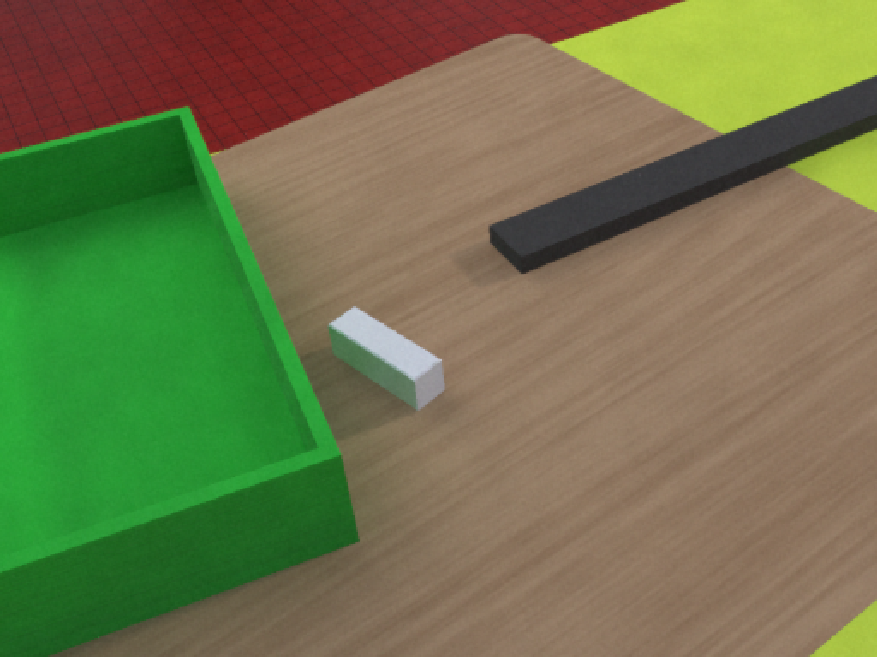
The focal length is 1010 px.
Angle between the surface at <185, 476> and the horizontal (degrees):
0 deg
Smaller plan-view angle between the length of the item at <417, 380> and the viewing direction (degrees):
42 deg
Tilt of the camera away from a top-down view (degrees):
48 deg
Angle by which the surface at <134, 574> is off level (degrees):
90 deg
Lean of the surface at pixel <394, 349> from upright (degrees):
90 deg
